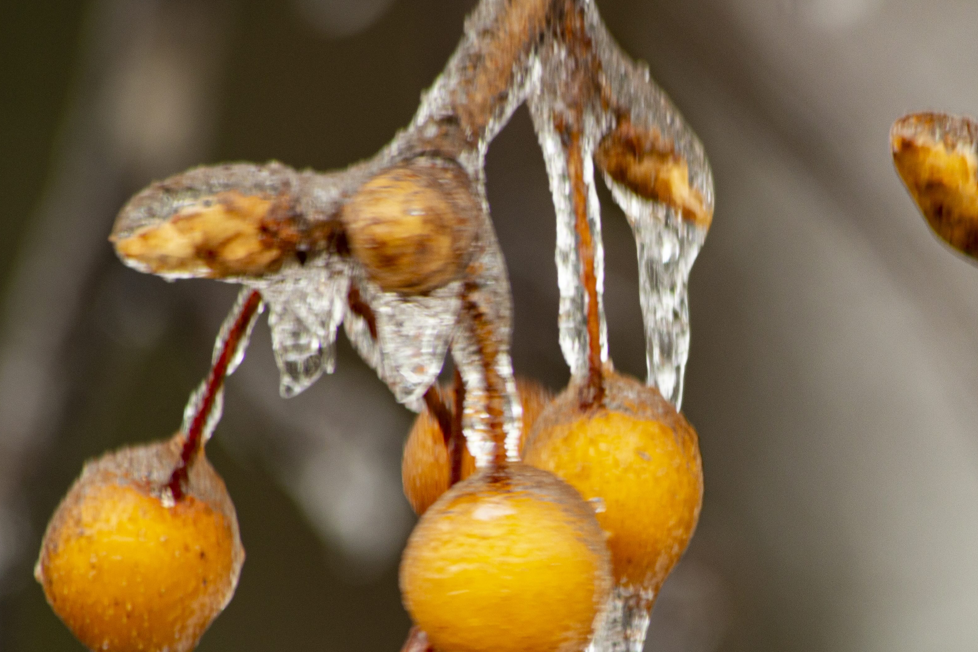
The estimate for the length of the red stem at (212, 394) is 11 mm.
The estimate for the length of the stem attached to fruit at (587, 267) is 13 mm.
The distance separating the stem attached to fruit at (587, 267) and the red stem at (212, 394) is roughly 21 mm.
